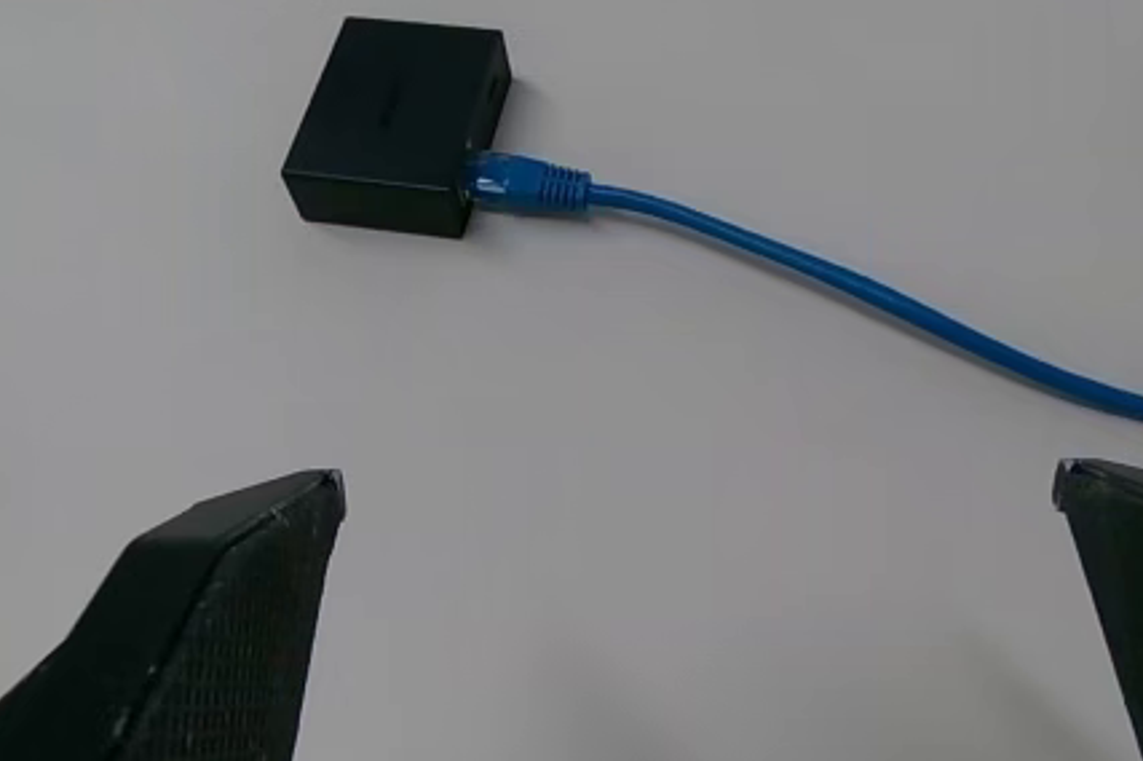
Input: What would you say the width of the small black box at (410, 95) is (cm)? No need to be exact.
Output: Just about 5 centimeters.
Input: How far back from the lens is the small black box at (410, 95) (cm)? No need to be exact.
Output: Around 26 centimeters.
